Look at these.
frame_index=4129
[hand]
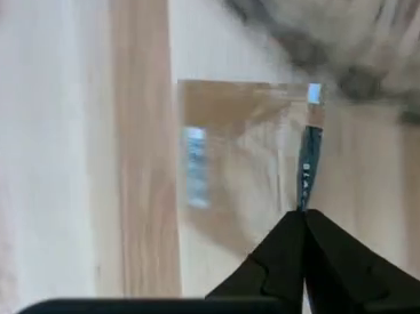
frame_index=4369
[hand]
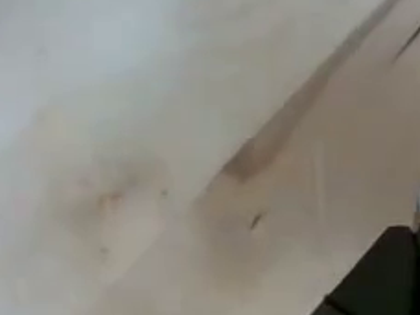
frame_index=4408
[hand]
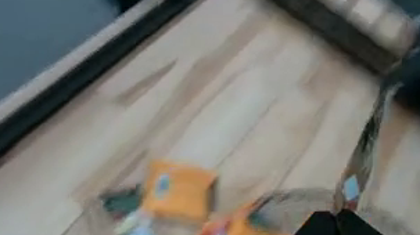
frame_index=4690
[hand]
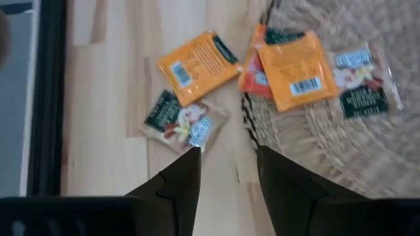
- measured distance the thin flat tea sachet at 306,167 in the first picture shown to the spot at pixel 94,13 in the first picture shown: 11 centimetres
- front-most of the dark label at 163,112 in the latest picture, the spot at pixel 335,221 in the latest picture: the spot at pixel 335,221 in the latest picture
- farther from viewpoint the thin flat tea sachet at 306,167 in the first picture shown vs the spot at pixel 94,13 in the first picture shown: the spot at pixel 94,13 in the first picture shown
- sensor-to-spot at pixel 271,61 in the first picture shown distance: 15 centimetres
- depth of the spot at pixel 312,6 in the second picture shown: 15 centimetres
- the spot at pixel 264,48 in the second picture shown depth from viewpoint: 16 centimetres
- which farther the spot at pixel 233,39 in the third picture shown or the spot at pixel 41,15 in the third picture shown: the spot at pixel 41,15 in the third picture shown
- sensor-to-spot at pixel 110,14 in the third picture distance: 175 centimetres
